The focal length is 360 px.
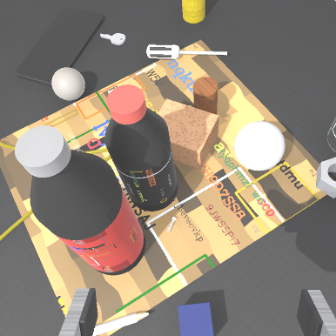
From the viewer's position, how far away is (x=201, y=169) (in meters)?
0.431

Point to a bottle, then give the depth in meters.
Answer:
(81, 201), 0.246 meters

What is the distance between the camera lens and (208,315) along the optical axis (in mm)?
321

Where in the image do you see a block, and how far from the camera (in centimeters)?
(195, 322), 31.9 centimeters

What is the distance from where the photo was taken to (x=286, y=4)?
56.0cm

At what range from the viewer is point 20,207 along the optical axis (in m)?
0.430

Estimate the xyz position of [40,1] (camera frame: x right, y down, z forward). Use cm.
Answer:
(-21.3, -27.9, 62.0)

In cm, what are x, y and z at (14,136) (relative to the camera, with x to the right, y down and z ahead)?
(-20.4, -4.2, 48.4)

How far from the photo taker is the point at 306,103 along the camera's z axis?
1.523 feet

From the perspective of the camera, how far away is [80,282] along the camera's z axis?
0.378 metres

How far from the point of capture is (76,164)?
240 mm

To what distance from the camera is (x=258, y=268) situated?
366 millimetres

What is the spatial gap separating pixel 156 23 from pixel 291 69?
220mm

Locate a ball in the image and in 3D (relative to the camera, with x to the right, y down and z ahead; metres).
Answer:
(259,145), at (0.098, -0.023, 0.378)

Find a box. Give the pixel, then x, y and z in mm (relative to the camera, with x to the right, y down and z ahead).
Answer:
(190, 131), at (26, -41, 411)
